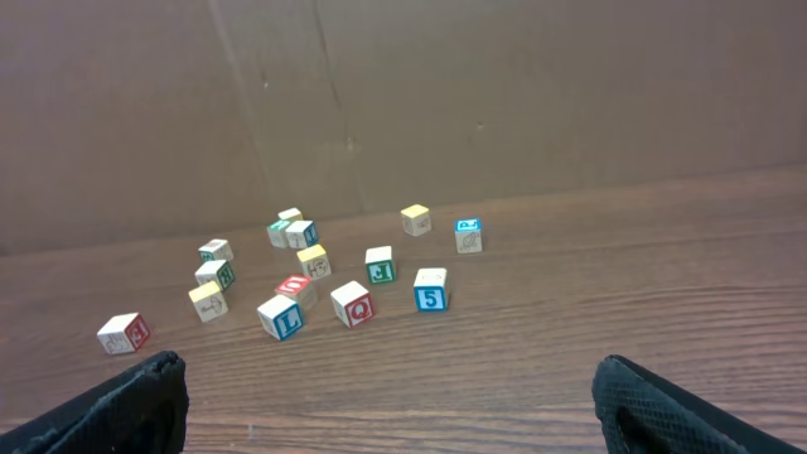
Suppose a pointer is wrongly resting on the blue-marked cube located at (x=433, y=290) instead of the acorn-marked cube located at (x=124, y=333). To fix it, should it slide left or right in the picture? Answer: Left
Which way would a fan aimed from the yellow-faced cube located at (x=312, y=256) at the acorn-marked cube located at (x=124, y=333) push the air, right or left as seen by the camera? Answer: Left
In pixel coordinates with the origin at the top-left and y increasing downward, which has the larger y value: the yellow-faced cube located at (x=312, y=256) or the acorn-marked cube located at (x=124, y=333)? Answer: The acorn-marked cube
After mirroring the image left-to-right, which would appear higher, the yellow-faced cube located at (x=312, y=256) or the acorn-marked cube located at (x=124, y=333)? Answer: The yellow-faced cube
